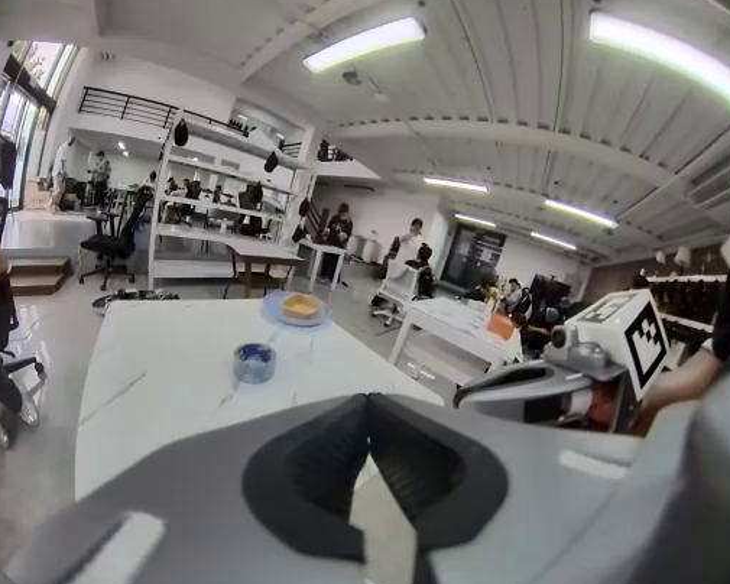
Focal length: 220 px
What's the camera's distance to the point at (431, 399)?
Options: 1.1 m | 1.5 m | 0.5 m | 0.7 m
0.5 m
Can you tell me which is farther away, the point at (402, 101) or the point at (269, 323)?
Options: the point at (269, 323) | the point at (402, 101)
the point at (402, 101)
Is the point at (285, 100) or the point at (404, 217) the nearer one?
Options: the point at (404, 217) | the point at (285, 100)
the point at (285, 100)
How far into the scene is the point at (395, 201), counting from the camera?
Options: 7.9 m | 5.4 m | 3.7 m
5.4 m
